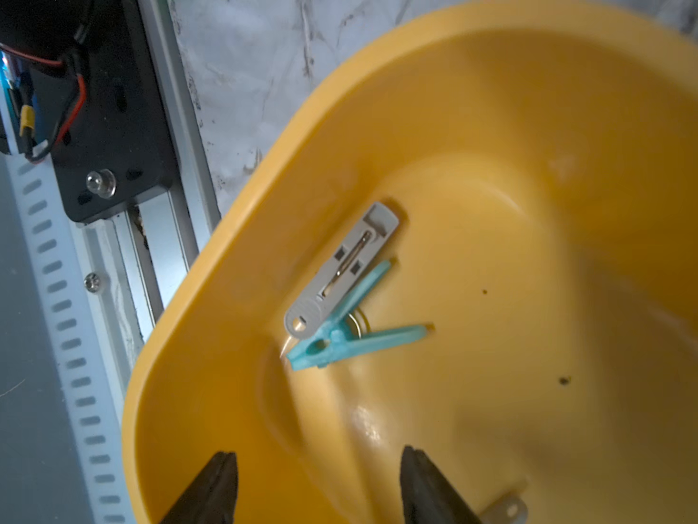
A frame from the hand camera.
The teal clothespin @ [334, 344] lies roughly 0.043m from the fingertips.
